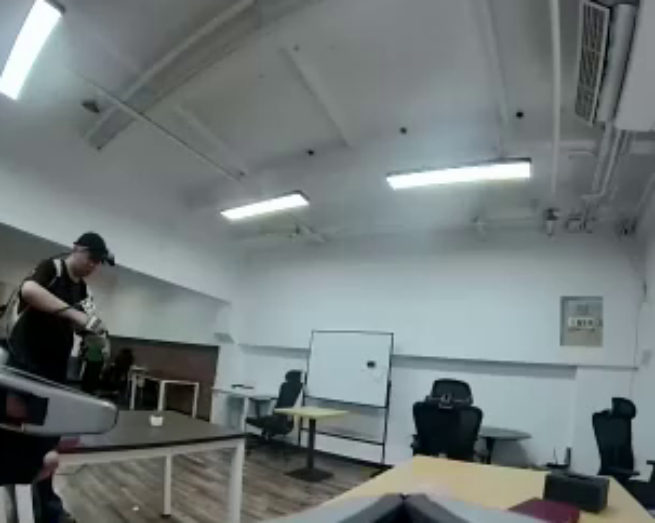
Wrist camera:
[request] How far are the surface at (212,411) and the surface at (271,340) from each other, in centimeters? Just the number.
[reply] 147.1
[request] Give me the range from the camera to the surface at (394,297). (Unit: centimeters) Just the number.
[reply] 397.8
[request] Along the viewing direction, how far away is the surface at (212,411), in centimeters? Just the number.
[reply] 472.7
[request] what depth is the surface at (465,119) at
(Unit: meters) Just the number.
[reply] 2.668
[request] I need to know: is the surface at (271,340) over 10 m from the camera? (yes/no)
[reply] no
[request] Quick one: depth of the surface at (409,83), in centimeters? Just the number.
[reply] 252.3
